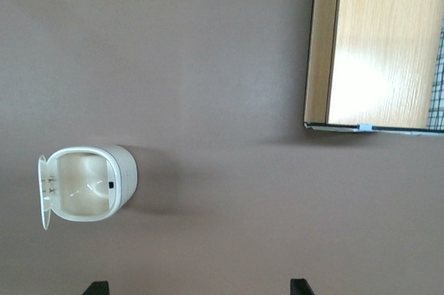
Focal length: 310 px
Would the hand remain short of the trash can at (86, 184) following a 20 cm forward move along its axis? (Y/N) Y
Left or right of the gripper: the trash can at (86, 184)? Looks like left.
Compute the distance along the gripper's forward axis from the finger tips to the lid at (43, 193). Something like 33.9 cm.
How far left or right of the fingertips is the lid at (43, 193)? Looks like 28.5 cm to the left.
